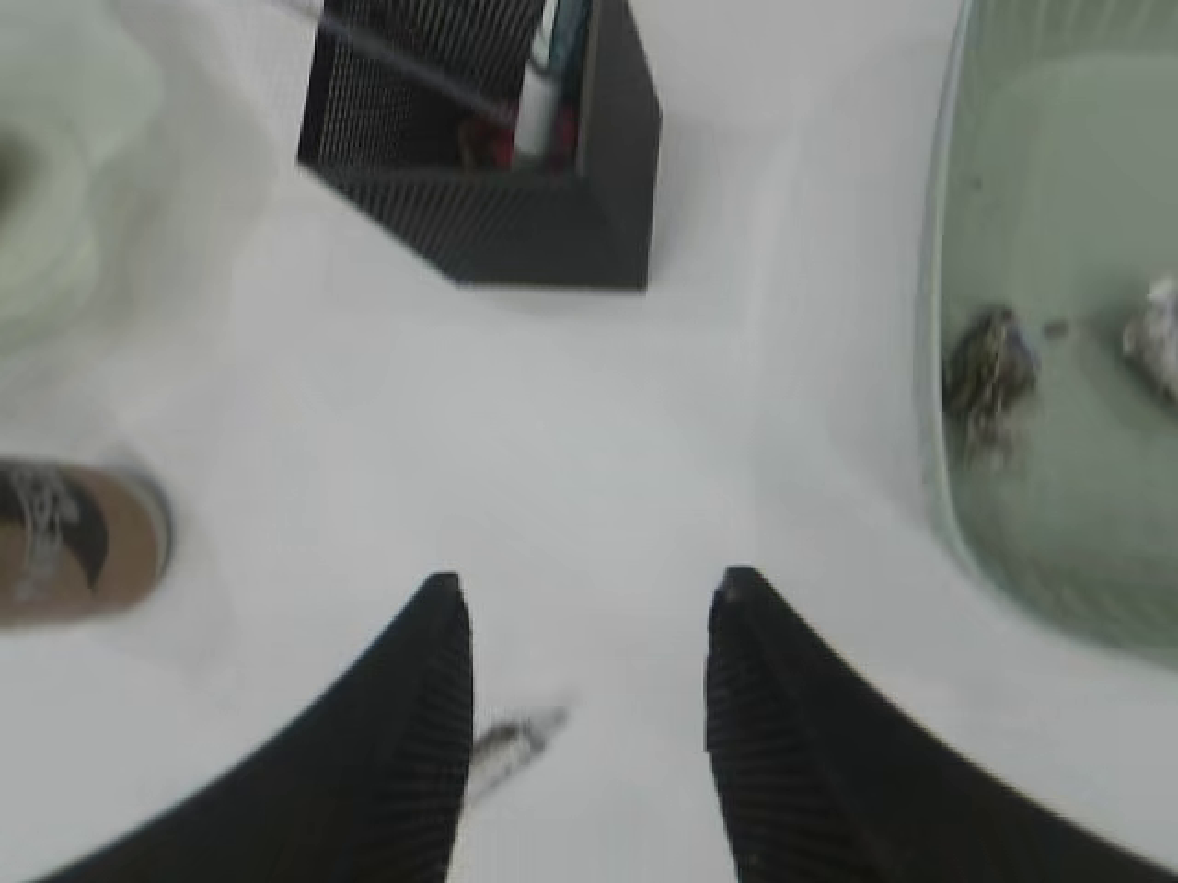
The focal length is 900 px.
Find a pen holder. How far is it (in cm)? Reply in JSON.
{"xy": [497, 203], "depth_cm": 23.2}
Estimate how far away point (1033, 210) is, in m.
0.29
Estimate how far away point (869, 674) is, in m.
0.28
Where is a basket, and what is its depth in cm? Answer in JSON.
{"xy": [956, 536], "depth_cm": 19.6}
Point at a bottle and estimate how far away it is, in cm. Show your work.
Location: (74, 539)
Opposite edges: (86, 466), (86, 619)
Size in pixels = 619 − 466 = 153 px
Physical size ≈ 5.0 cm
Depth = focal length × physical size / size in pixels = 900 × 5.0 / 153 = 29.4 cm
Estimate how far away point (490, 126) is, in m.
0.30
